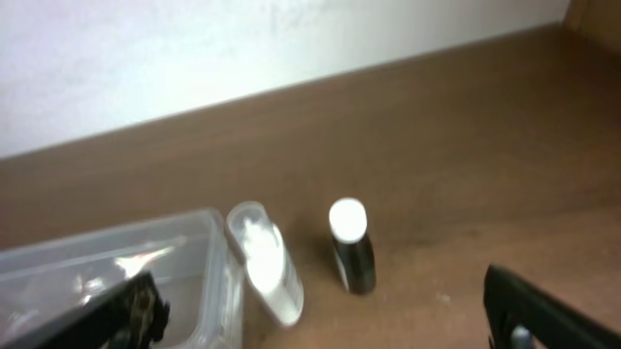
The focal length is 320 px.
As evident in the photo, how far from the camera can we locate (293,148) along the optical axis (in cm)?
50.5

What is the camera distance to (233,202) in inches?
17.69

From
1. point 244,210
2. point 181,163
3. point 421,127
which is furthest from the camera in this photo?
point 181,163

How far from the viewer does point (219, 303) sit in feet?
0.871

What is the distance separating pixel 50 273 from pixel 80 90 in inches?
16.04

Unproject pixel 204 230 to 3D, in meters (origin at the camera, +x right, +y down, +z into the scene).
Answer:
(-0.106, 0.058, 0.321)

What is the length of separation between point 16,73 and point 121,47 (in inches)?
7.88

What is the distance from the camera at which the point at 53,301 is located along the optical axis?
1.252ft

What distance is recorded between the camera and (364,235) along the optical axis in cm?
26.2

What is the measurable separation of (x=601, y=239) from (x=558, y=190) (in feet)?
0.219

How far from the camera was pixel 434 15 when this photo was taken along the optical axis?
0.595 m

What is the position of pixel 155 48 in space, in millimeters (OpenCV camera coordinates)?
(-278, -228, 571)

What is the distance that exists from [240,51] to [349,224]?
46.6cm

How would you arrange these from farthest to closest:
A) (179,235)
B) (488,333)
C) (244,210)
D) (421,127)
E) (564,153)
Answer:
1. (421,127)
2. (564,153)
3. (179,235)
4. (488,333)
5. (244,210)

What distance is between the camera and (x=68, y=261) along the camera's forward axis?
333mm

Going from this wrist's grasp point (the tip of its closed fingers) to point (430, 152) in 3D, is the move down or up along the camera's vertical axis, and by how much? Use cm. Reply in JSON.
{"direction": "up", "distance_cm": 6.4}

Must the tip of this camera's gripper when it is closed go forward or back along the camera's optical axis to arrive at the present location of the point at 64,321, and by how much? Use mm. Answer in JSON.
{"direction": "back", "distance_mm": 29}

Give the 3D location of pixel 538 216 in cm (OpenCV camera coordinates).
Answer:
(25.3, 4.8, 34.3)

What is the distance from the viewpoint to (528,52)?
0.564 metres

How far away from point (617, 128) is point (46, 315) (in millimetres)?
759

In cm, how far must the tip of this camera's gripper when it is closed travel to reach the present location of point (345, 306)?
24.7

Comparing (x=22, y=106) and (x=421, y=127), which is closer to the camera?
(x=421, y=127)

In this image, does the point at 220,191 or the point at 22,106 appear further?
the point at 22,106

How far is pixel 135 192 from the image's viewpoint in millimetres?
508

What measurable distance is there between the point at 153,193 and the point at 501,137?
0.524m

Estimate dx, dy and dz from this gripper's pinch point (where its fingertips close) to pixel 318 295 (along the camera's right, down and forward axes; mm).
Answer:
(12, 93, 236)
